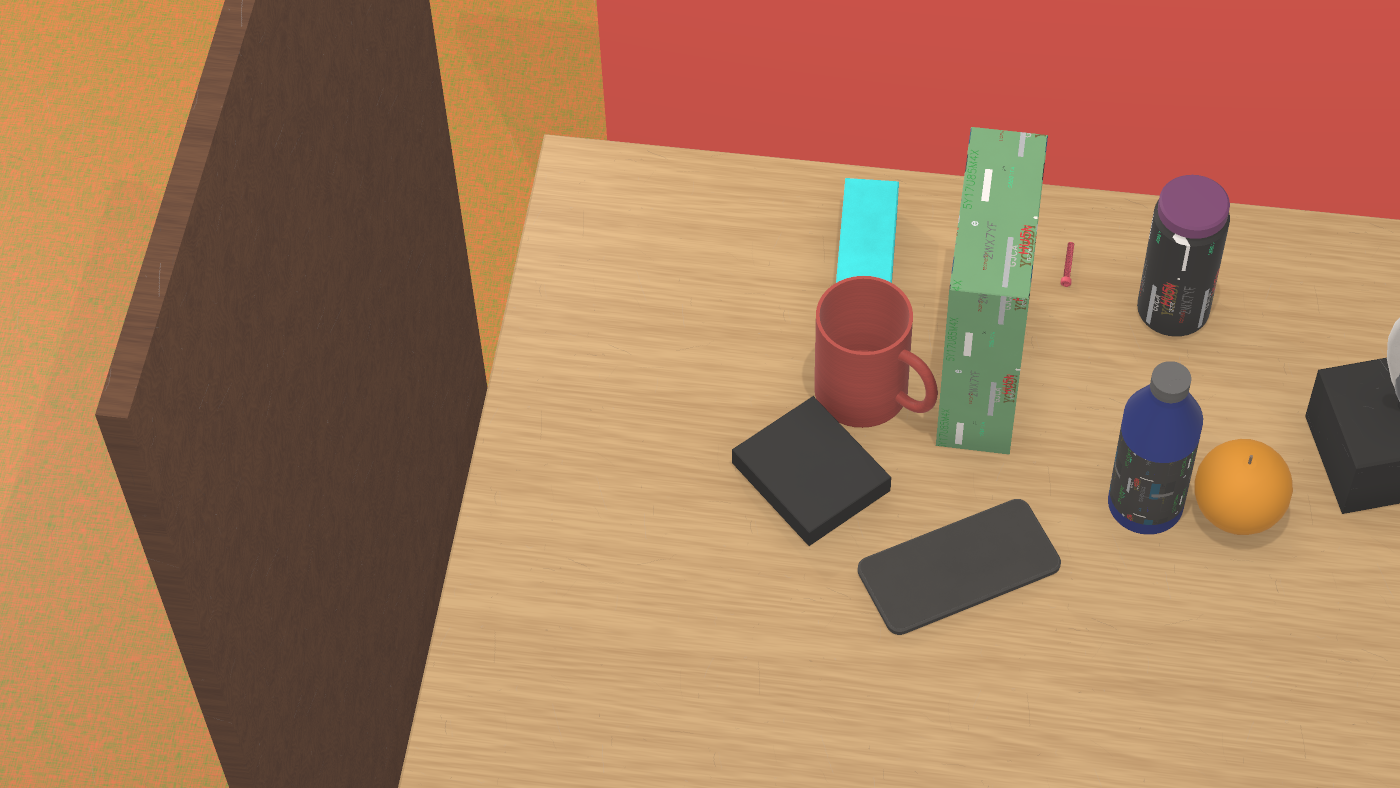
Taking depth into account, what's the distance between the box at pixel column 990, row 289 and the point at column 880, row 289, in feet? About 0.6 ft, straight-line.
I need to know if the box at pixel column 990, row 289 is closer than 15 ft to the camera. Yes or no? yes
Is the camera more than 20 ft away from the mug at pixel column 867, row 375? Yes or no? no
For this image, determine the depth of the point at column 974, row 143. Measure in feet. Looks like 7.4 ft.
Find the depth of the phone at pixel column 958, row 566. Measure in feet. Roughly 7.5 ft from the viewpoint.
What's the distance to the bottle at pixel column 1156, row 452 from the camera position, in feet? I'd estimate 7.2 ft.
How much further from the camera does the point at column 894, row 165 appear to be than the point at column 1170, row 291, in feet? My estimate is 2.1 ft.
